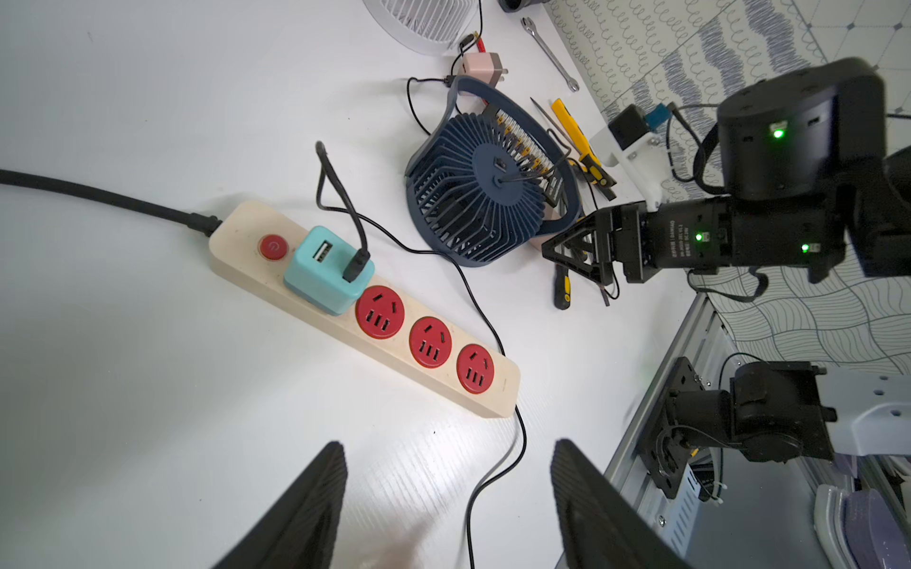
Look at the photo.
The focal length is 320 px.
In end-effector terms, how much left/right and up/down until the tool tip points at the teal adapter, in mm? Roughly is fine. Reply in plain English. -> Move 67mm left and 14mm up.
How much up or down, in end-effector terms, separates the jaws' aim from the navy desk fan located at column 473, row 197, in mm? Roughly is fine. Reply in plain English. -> 21mm up relative to the gripper axis.
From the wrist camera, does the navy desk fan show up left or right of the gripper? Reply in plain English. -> Right, I think.
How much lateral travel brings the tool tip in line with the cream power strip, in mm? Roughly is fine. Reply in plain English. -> Roughly 40mm right for the cream power strip.
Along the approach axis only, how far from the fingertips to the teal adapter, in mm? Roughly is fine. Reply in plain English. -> About 94mm, forward only.
